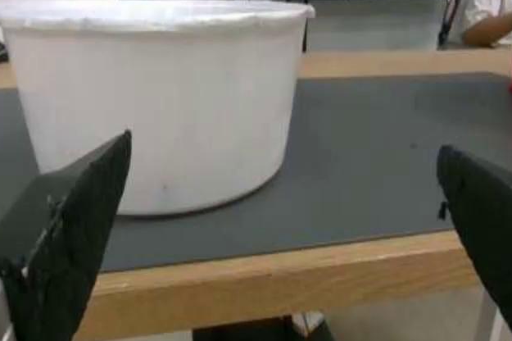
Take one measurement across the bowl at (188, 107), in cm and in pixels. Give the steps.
Physical size ≈ 18.9 cm
Edges: (22, 107), (292, 107)
Size in pixels = 292 - 22 = 270 px
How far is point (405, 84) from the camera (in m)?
0.626
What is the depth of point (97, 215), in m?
0.107
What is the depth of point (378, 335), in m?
1.375
